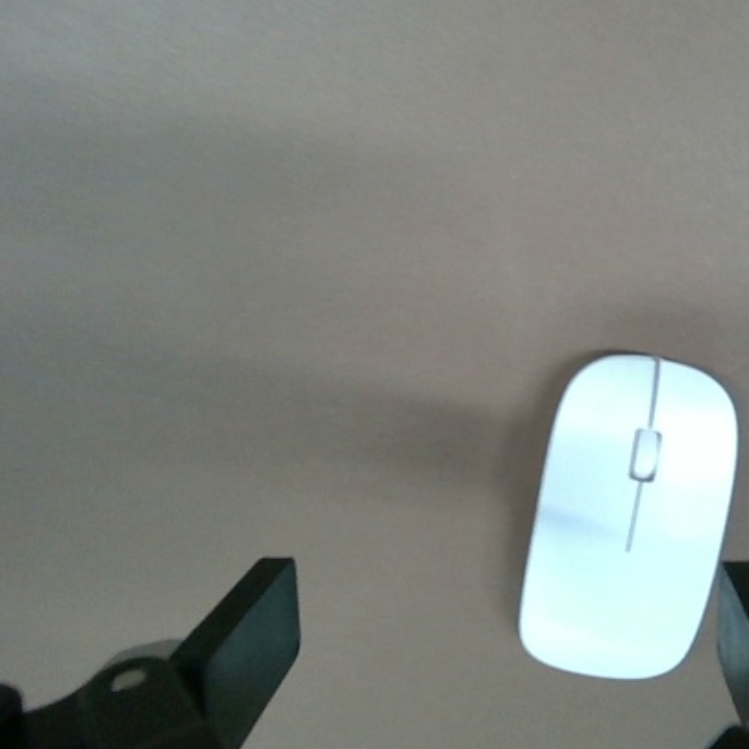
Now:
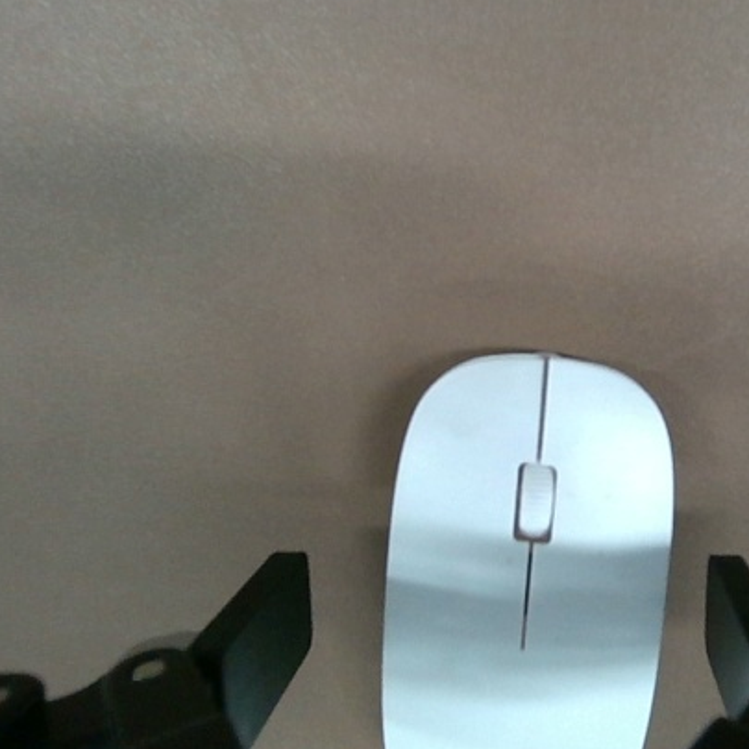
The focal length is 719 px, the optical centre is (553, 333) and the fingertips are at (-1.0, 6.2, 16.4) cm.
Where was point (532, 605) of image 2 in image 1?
[636, 525]
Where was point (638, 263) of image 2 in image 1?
[723, 299]
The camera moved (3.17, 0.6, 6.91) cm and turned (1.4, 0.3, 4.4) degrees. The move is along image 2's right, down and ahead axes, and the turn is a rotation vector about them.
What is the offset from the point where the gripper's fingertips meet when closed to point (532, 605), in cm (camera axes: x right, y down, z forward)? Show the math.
Same point in image 1: (636, 525)
Lens distortion: small
With the camera's turn undone = (636, 525) rotated by (-1.4, -0.3, -4.4) degrees = (648, 537)
Shift in x = 648 − 532 = 116 px
Pixels from centre = 648 − 553 = 95 px
Depth = (focal length × move right − pixels from centre × move ahead) ÷ shift = (719 × 3.17 − 95 × 6.91) ÷ 116 = (2279.23 − 656.45) ÷ 116 = 1622.78 ÷ 116 = 14.0 cm
Right of the camera = (x − centre x) × depth ÷ focal length = (532 − 553) × 14.0 ÷ 719 = -0.4 cm
Down from the camera = (y − centre y) × depth ÷ focal length = (605 − 333) × 14.0 ÷ 719 = 5.3 cm
From the fingertips = (right, down, depth) − fingertips = (-0.4, 5.3, 14.0) − (-1.0, 6.2, 16.4) = (0.6, -0.9, -2.4) cm
Between the fingers? maybe
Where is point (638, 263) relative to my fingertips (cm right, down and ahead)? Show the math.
Same point in image 1: (723, 299)
Lens distortion: small
With the camera's turn undone = (723, 299) rotated by (-1.4, -0.3, -4.4) degrees = (716, 304)
Shift in x = 716 − 638 = 78 px
Pixels from centre = 716 − 553 = 163 px
Depth = (focal length × move right − pixels from centre × move ahead) ÷ shift = (719 × 3.17 − 163 × 6.91) ÷ 78 = (2279.23 − 1126.33) ÷ 78 = 1152.9 ÷ 78 = 14.8 cm
Right of the camera = (x − centre x) × depth ÷ focal length = (638 − 553) × 14.8 ÷ 719 = 1.7 cm
Down from the camera = (y − centre y) × depth ÷ focal length = (263 − 333) × 14.8 ÷ 719 = -1.4 cm
From the fingertips = (right, down, depth) − fingertips = (1.7, -1.4, 14.8) − (-1.0, 6.2, 16.4) = (2.7, -7.6, -1.6) cm
Between the fingers? no
